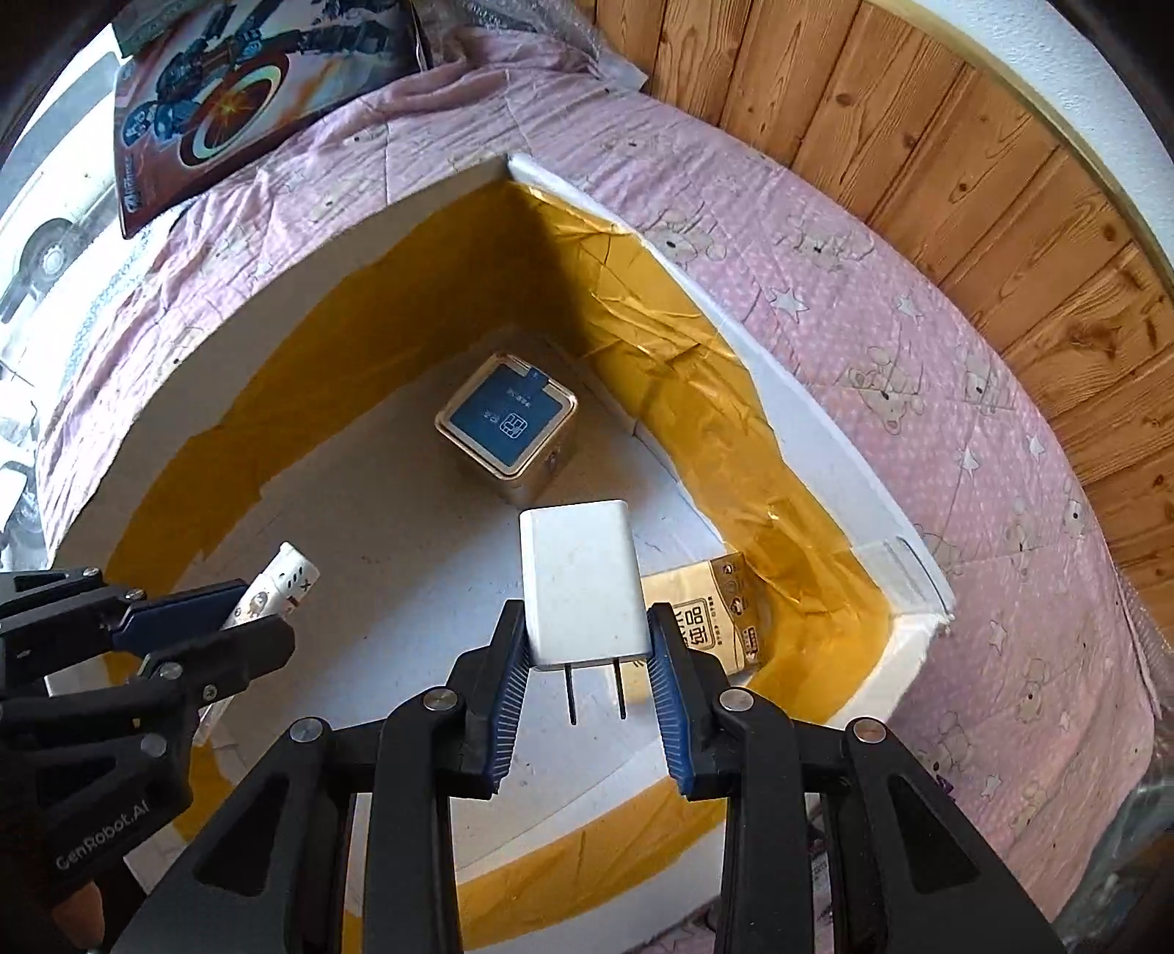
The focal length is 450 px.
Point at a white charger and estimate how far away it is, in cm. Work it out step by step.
Pixel: (580, 574)
Edge pixels: (526, 620), (644, 604)
Span in pixels = sqrt((644 - 526)^2 + (620 - 604)^2) = 119 px
True span: about 2.9 cm
Depth = focal length * true span / span in pixels = 450 * 2.9 / 119 = 11.0 cm
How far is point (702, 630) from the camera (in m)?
0.167
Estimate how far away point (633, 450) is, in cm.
21.6
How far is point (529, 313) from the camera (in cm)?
22.1
